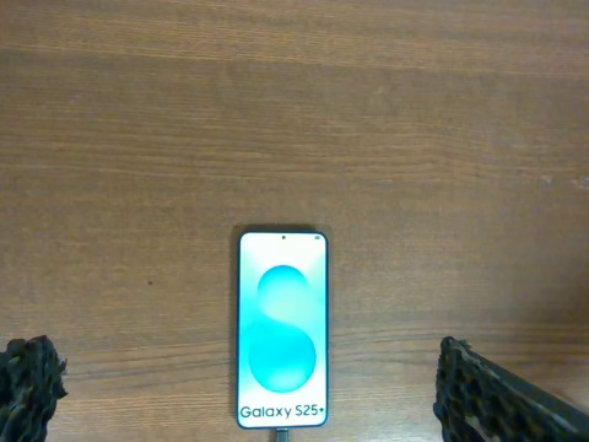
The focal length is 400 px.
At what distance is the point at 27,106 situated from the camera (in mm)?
305

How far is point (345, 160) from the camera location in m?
0.362

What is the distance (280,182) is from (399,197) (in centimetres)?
11.0

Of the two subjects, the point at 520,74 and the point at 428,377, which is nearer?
the point at 428,377

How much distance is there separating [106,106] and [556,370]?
0.467 m

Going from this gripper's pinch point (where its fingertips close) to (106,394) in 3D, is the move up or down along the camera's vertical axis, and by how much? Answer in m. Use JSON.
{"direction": "down", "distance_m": 0.103}

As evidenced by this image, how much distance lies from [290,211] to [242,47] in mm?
152

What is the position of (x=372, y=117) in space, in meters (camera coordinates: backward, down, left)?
(-0.371, -0.095, -0.070)

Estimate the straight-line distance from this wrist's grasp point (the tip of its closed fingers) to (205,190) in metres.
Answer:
0.253

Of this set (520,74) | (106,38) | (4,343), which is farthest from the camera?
(520,74)

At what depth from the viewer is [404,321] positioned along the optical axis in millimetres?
360

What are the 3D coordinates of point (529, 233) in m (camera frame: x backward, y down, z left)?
(-0.396, 0.012, -0.220)

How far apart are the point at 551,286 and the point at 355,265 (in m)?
0.193

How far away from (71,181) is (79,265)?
6.9 centimetres

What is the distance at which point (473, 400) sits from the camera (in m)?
0.087

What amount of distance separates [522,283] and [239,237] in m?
0.266

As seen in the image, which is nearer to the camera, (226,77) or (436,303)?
(226,77)

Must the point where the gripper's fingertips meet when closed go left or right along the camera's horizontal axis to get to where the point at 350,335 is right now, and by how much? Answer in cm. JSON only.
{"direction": "right", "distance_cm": 5.7}

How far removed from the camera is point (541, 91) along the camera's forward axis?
1.359 ft

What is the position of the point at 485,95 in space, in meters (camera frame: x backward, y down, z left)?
(-0.400, -0.121, -0.182)

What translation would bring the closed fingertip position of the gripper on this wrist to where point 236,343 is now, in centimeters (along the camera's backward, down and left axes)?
(-22.6, 6.5, 3.8)

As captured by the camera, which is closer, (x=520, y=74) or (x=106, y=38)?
(x=106, y=38)

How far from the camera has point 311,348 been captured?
329mm

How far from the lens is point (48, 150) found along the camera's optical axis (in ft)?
1.004

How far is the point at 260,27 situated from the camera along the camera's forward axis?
0.356 m

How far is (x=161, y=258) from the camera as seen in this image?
0.318 meters

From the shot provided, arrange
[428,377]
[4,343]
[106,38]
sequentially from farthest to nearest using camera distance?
[428,377] > [106,38] > [4,343]
